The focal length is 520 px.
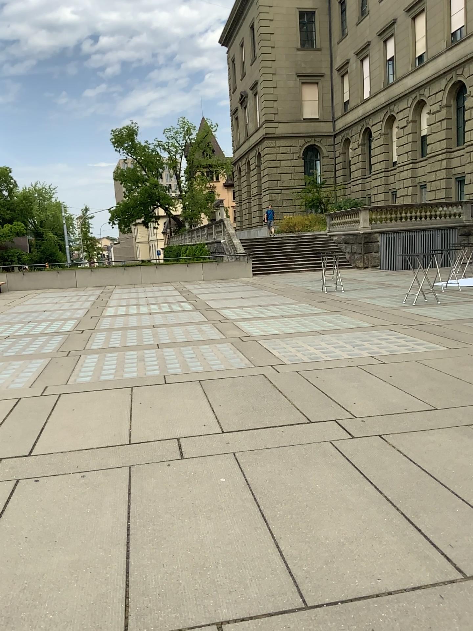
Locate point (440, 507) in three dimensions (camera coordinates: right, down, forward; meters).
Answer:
(1.14, 1.08, 2.93)

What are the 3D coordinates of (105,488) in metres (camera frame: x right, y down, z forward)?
(-0.84, 1.11, 3.35)

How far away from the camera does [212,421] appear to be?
448 centimetres

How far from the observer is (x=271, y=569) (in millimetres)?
2436

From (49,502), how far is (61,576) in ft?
2.63

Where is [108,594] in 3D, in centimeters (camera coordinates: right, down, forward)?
(-57, 124, 232)

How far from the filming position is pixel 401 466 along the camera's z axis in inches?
137

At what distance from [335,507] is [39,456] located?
7.24 ft

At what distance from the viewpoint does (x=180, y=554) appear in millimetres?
2590

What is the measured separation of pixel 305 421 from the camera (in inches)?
173

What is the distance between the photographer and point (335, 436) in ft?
13.3

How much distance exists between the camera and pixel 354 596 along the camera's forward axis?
2.23 meters

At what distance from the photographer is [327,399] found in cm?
494

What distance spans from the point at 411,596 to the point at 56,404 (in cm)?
370

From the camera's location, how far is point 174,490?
327 centimetres

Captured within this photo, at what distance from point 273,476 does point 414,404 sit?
1861mm
